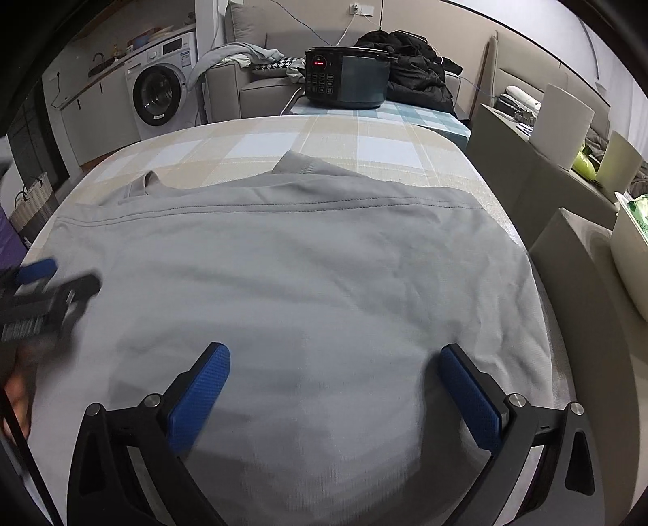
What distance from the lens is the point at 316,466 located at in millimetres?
77

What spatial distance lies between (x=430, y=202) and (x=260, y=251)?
121 mm

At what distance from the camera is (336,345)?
11.0 centimetres

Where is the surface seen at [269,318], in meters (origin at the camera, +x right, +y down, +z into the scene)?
(-0.030, 0.019, 0.114)

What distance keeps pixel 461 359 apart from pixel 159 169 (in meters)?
0.33

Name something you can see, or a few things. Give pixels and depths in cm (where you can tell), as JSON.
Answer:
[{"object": "dark pressure cooker", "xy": [344, 77], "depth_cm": 55.3}, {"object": "washing machine", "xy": [157, 91]}, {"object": "garment", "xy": [308, 283], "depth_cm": 12.4}]

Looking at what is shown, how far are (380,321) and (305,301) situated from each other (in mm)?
37

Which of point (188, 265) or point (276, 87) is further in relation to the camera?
point (276, 87)

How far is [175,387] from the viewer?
0.224 ft

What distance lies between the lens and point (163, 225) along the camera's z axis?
0.15 meters

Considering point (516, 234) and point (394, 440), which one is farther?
point (516, 234)

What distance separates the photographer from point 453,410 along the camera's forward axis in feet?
0.30

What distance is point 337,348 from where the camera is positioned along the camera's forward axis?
0.11 m

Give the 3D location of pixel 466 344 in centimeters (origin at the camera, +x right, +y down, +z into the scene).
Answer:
(6.8, 3.3, 11.0)

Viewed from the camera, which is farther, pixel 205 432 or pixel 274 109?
pixel 274 109

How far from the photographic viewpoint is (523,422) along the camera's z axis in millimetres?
49

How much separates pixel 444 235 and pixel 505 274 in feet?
0.17

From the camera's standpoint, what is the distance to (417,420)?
89 millimetres
